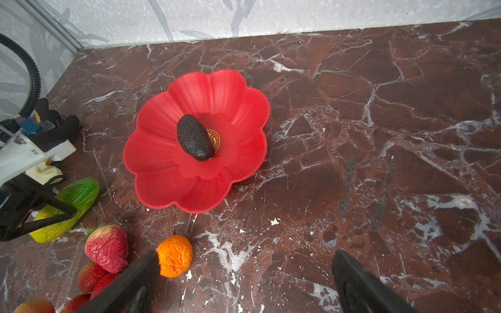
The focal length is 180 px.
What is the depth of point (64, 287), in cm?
28.8
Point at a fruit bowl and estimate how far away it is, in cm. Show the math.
Pixel: (186, 183)
Opposite edges: (136, 194), (255, 89)
Span in the image = √((255 - 136)² + (194 - 89)²) = 159 px
True span ≈ 24.5 cm
Distance from the camera = focal length × true span / span in the image = 180 × 24.5 / 159 = 27.7 cm
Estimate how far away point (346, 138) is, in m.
0.287
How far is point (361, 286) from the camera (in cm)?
7.1
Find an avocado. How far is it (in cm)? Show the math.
Pixel: (194, 139)
Opposite edges: (183, 116), (204, 160)
Span in the image = √((204 - 183)² + (160 - 116)²) = 49 px
True span ≈ 8.6 cm
Distance from the camera = focal length × true span / span in the image = 180 × 8.6 / 49 = 31.6 cm
